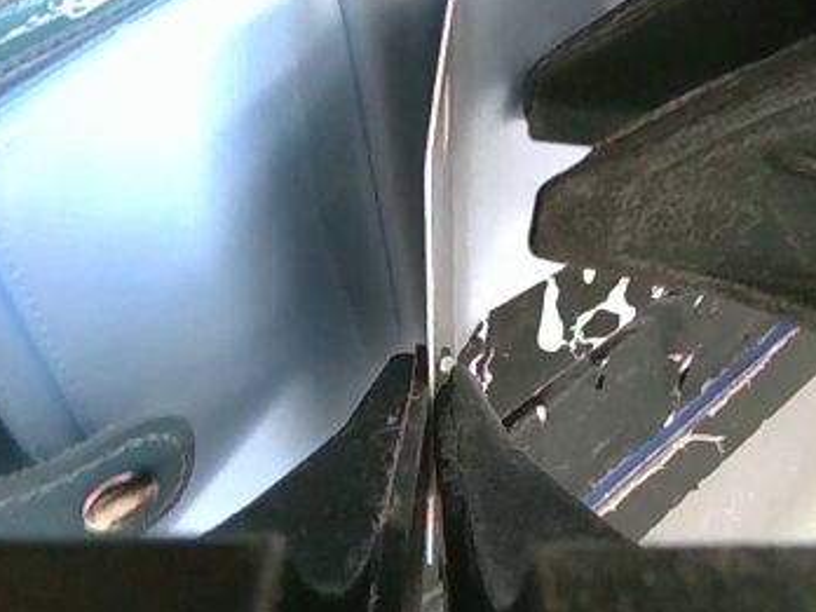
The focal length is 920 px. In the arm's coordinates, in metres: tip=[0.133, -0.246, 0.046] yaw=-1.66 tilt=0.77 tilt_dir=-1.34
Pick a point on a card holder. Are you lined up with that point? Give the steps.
Card holder: pixel (87, 235)
Going straight down, the gripper lands at: (356, 312)
Gap right in the image ≈ -0.043 m
Gap up in the image ≈ 0.040 m
Image right, in the arm's axes = (cos(yaw), sin(yaw)) = (cos(-1.66), sin(-1.66)) = (-0.089, -0.996)
Image up, in the arm's axes = (-sin(yaw), cos(yaw)) = (0.996, -0.089)
Move = gap right × image right + gap up × image up = -0.043 × (-0.089, -0.996) + 0.040 × (0.996, -0.089) = (0.044, 0.039) m
Goal = tip + move = (0.133, -0.246) + (0.044, 0.039) = (0.177, -0.207) m
Distance to move = √(0.044² + 0.039²) = 0.059 m
Lined up (within 0.02 m)? 0.059 ≥ 0.02, so no
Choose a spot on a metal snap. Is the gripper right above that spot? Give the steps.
Metal snap: pixel (127, 493)
Going straight down, the gripper lands at: (356, 312)
Gap right in the image ≈ -0.051 m
Gap up in the image ≈ 0.011 m, after correcting for the viewing angle (in raw pixels, the point is below the landing spot)
Image right, in the arm's axes = (cos(yaw), sin(yaw)) = (cos(-1.66), sin(-1.66)) = (-0.089, -0.996)
Image up, in the arm's axes = (-sin(yaw), cos(yaw)) = (0.996, -0.089)
Move = gap right × image right + gap up × image up = -0.051 × (-0.089, -0.996) + 0.011 × (0.996, -0.089) = (0.015, 0.050) m
Goal = tip + move = (0.133, -0.246) + (0.015, 0.050) = (0.148, -0.196) m
Distance to move = √(0.015² + 0.050²) = 0.052 m
Lined up (within 0.02 m)? 0.052 ≥ 0.02, so no
